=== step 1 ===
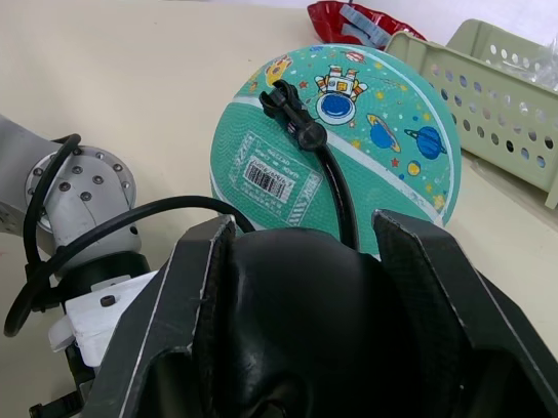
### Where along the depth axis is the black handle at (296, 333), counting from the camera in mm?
Depth: 67mm.

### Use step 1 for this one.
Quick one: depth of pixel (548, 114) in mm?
Close to 434mm.

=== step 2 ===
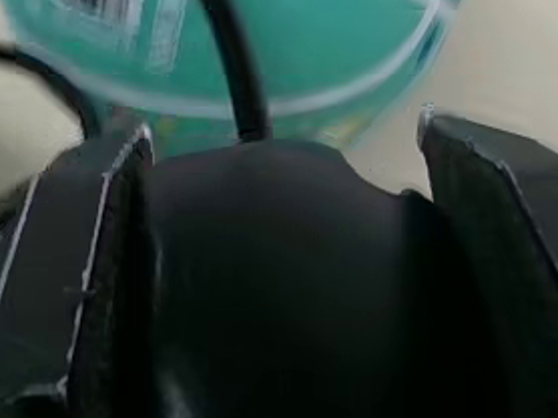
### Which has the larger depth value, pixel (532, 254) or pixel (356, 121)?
I think pixel (356, 121).

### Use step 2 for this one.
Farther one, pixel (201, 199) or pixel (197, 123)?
That would be pixel (197, 123).

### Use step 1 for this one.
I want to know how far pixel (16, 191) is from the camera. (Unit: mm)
Close to 205mm.

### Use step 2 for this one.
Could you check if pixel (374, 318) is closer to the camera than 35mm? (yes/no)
no

